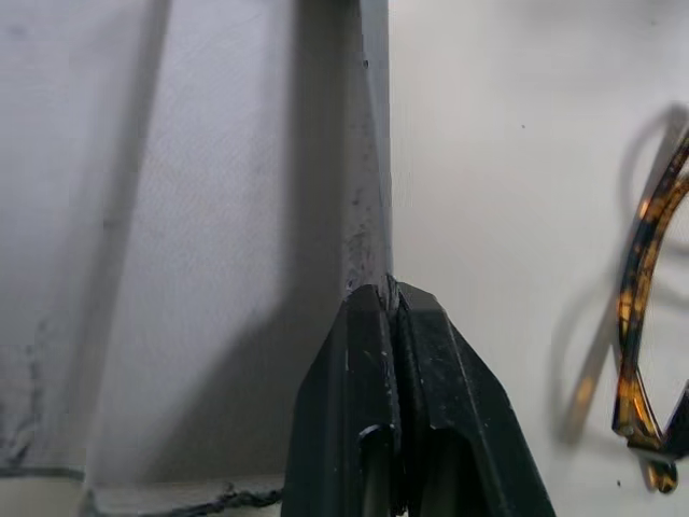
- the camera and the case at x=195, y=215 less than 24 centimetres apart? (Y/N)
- Y
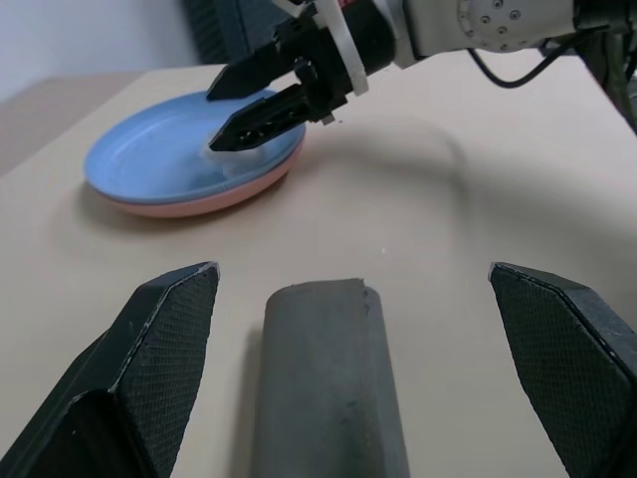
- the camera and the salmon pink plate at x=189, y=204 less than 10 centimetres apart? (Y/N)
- N
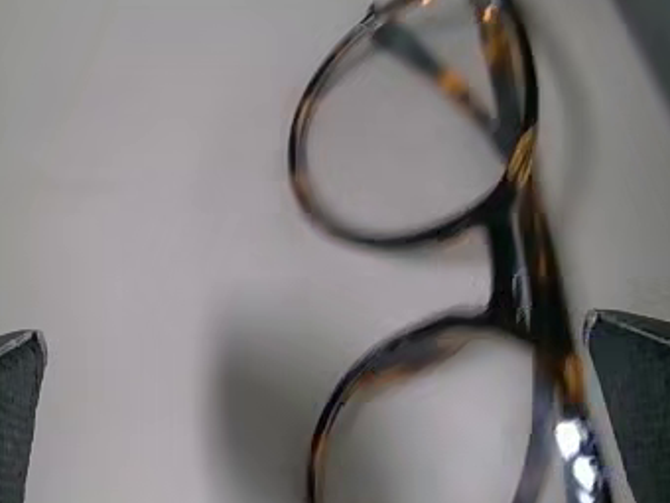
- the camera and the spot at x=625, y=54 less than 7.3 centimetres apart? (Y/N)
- N
